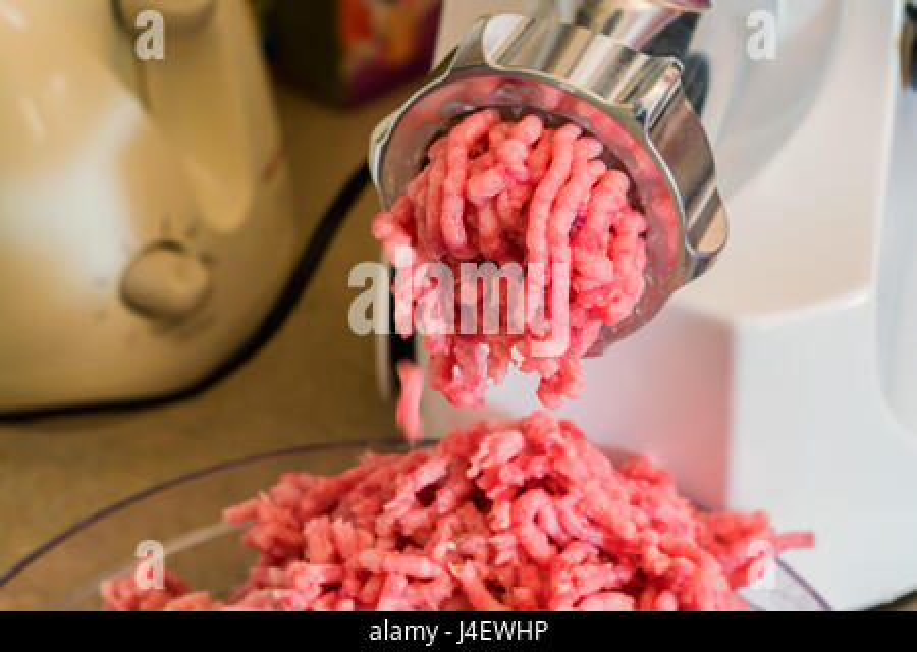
Before I go further, how long is the minced raw meat near [481, 534] (cm)? Return JSON. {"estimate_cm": 15.5}
The minced raw meat near [481, 534] — depth (cm)? Return JSON. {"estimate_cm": 39.9}
